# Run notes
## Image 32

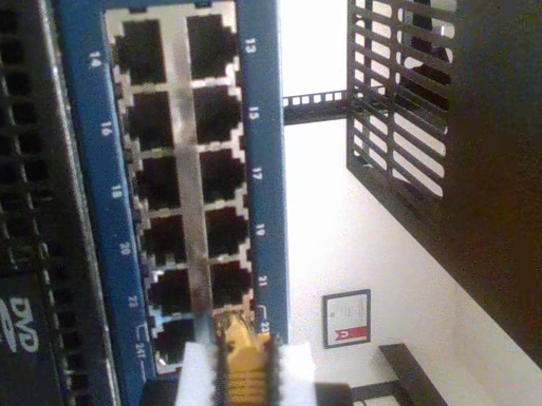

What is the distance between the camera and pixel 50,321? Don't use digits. Thirteen centimetres
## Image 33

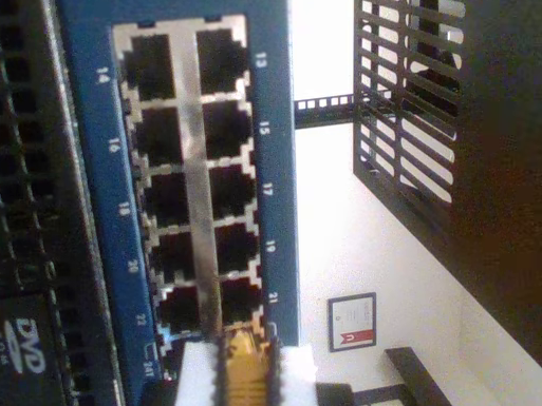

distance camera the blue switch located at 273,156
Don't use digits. Fourteen centimetres
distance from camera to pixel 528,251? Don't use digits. Thirty-three centimetres
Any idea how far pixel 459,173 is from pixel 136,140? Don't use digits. Thirty centimetres
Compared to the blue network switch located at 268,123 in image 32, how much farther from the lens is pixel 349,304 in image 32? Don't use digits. Four hundred twenty centimetres
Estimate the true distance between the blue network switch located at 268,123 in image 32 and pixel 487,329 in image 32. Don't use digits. Four hundred thirty-three centimetres
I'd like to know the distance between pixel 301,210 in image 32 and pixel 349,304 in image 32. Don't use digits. Eighty-nine centimetres
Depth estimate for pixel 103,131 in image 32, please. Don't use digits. Thirteen centimetres
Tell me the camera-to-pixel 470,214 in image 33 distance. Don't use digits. Thirty-nine centimetres
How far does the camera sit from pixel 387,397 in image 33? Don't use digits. Four hundred forty-one centimetres
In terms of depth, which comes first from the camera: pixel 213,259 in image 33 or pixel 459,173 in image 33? Pixel 213,259 in image 33
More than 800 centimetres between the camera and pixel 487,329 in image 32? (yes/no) No
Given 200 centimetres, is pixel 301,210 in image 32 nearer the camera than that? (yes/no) No
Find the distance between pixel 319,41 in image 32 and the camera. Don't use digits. Two hundred fifty-nine centimetres
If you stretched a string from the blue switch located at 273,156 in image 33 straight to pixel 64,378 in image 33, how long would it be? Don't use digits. Six centimetres
